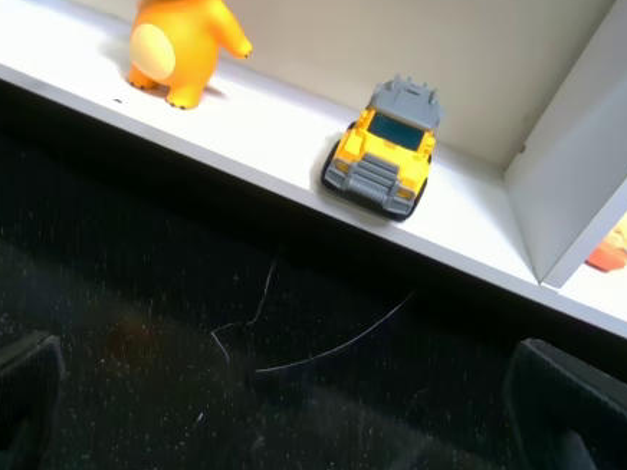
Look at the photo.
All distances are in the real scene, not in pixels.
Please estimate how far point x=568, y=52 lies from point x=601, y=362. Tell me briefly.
The distance is about 268 mm.

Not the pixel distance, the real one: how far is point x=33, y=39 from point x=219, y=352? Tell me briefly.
roughly 295 mm

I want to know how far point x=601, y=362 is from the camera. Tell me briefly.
Around 438 mm.

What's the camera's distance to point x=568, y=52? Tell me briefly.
Somewhere near 414 mm.

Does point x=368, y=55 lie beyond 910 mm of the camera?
no

